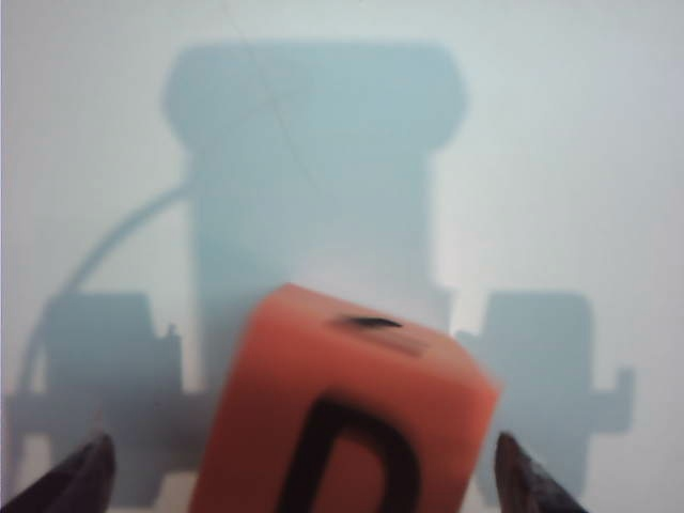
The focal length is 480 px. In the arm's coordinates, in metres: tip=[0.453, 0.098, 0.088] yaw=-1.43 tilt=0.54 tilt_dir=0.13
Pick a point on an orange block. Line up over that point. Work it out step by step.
Orange block: pixel (355, 410)
Going straight down, the gripper lands at: (302, 444)
Gap right in the image ≈ 0.010 m
Gap up in the image ≈ 0.009 m
Image right, in the arm's axes = (cos(yaw), sin(yaw)) = (cos(-1.43), sin(-1.43)) = (0.140, -0.990)
Image up, in the arm's axes = (-sin(yaw), cos(yaw)) = (0.990, 0.140)
Move = gap right × image right + gap up × image up = 0.010 × (0.140, -0.990) + 0.009 × (0.990, 0.140) = (0.010, -0.009) m
New position = tip + move = (0.453, 0.098) + (0.010, -0.009) = (0.463, 0.089) m
Distance to move = √(0.010² + (-0.009)²) = 0.013 m
Lined up to begin with (within 0.02 m)? 0.013 < 0.02, so yes
